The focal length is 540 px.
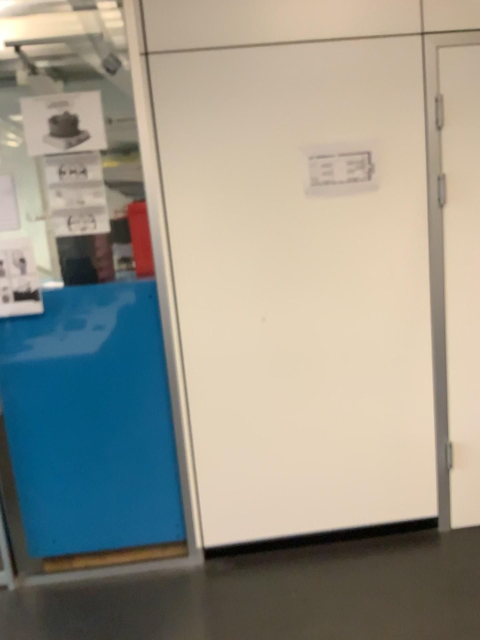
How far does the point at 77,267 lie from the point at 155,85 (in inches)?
30.3

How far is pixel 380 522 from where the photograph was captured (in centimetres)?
244

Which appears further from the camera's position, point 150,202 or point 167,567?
point 167,567

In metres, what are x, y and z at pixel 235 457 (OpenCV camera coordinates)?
(-0.03, 0.59, 2.32)

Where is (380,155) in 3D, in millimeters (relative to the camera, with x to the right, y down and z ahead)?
(552, -647, 2156)

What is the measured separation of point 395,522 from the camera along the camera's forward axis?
2441 mm

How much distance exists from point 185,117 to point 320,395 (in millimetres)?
1245

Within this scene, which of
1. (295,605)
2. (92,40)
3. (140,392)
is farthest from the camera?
(92,40)

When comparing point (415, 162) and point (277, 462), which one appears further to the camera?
point (277, 462)

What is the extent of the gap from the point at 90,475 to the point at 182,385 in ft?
1.87

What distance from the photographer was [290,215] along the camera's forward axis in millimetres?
2174

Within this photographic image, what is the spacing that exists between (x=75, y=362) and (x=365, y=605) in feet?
4.80

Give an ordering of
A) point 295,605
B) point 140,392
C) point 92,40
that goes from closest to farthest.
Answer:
point 295,605, point 140,392, point 92,40

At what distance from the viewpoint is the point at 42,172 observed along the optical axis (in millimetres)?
2080

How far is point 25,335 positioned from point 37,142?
0.76 metres

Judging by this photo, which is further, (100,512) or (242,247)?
(100,512)

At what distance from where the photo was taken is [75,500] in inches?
91.8

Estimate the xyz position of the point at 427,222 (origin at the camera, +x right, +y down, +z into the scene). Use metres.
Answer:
(0.76, -0.39, 2.21)

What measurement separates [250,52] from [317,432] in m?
1.55

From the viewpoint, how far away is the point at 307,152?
2137mm

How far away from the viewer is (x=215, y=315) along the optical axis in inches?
87.0

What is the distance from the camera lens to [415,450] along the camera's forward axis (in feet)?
7.81

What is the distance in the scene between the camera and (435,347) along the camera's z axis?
230 cm
